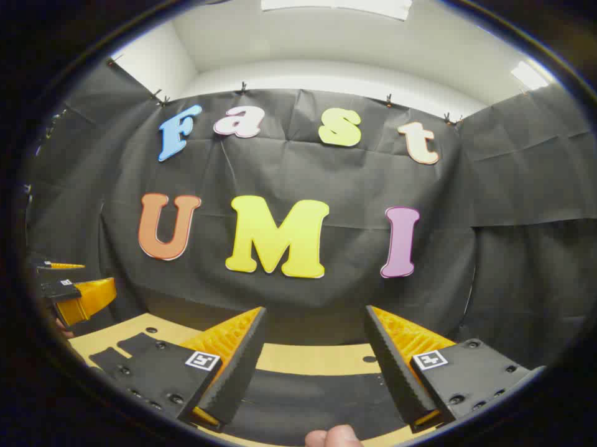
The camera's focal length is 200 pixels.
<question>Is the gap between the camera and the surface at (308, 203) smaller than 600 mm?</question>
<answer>No</answer>
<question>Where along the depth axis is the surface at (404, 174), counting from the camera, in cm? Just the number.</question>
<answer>83.3</answer>
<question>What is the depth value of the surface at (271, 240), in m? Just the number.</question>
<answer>0.747</answer>
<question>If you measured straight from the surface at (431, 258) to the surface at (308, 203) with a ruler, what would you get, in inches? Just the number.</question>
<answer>24.9</answer>
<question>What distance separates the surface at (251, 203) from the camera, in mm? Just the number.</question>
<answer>756</answer>
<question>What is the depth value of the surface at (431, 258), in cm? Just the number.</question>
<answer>75.7</answer>
